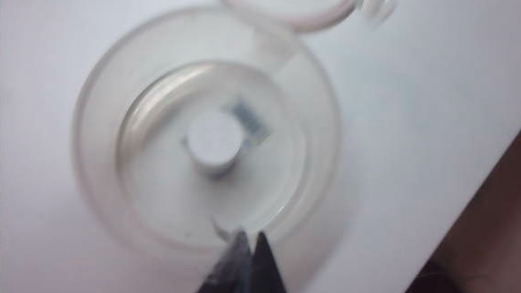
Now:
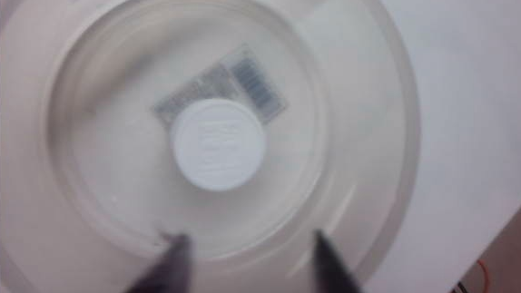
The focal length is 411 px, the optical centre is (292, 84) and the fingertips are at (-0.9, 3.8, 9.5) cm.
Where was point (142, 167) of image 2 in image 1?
[176, 180]
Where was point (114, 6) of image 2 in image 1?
[155, 78]
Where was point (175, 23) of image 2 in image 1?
[193, 84]
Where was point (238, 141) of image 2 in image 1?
[228, 134]
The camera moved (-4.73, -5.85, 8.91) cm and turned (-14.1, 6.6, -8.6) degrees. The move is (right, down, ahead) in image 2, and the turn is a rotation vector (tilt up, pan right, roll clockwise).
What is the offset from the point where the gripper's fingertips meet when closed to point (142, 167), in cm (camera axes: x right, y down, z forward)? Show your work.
Match in image 1: (176, 180)
Lens distortion: small
Corrected for the turn = (176, 180) rotated by (14.1, -6.6, 8.6) degrees = (120, 57)
Parallax in y = 57 − 167 = -110 px
Pixels from centre = 57 − 84 = -27 px
Depth = (focal length × move down − pixels from centre × move ahead) / parallax = (411 × (-5.85) − (-27) × 8.91) / (-110) = (-2404.35 − (-240.57)) / (-110) = -2163.78 / (-110) = 19.7 cm
Right of the camera = (x − centre x) × depth / focal length = (142 − 292) × 19.7 / 411 = -7.2 cm
Down from the camera = (y − centre y) × depth / focal length = (167 − 84) × 19.7 / 411 = 4.0 cm
Offset = (right, down, depth) − fingertips = (-7.2, 4.0, 19.7) − (-0.9, 3.8, 9.5) = (-6.3, 0.2, 10.2) cm
Between the fingers? no
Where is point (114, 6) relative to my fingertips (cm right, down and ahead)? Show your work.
Match in image 1: (155, 78)
Lens distortion: small
Corrected for the turn = (155, 78) rotated by (14.1, -6.6, 8.6) degrees = (104, -55)
Parallax in y = -55 − 6 = -61 px
Pixels from centre = -55 − 84 = -139 px
Depth = (focal length × move down − pixels from centre × move ahead) / parallax = (411 × (-5.85) − (-139) × 8.91) / (-61) = (-2404.35 − (-1238.49)) / (-61) = -1165.86 / (-61) = 19.1 cm
Right of the camera = (x − centre x) × depth / focal length = (114 − 292) × 19.1 / 411 = -8.3 cm
Down from the camera = (y − centre y) × depth / focal length = (6 − 84) × 19.1 / 411 = -3.6 cm
Offset = (right, down, depth) − fingertips = (-8.3, -3.6, 19.1) − (-0.9, 3.8, 9.5) = (-7.4, -7.4, 9.6) cm
Between the fingers? no
